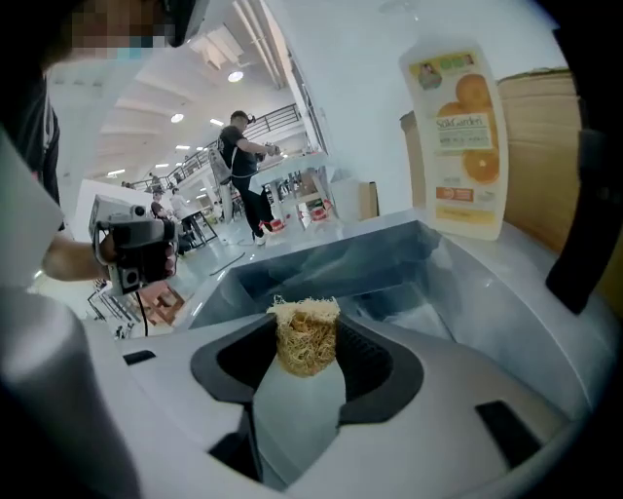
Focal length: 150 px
the scrubber at (307, 338) depth (from camera) (metres)	0.10
range to pixel (327, 120) (metres)	1.24
farther target (pixel (284, 286), pixel (264, 172))	pixel (264, 172)
depth of pixel (400, 251) (metres)	0.22
